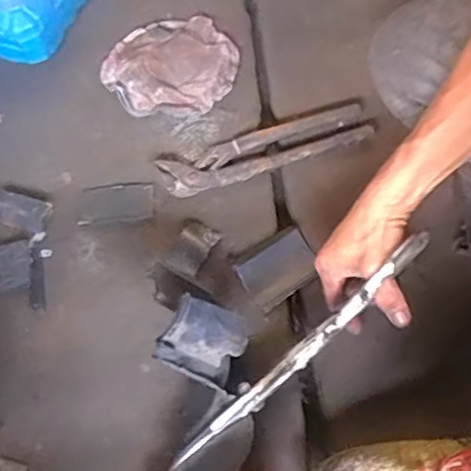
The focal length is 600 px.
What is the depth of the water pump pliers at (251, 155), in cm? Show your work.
Edges: (161, 181), (371, 117)
Actual size across the line of sight ≈ 24.3 cm
Size in pixels = √((371 − 161)² + (181 − 117)²) = 220 px
Distance = focal length × actual size / size in pixels = 600 × 24.3 / 220 = 66.3 cm
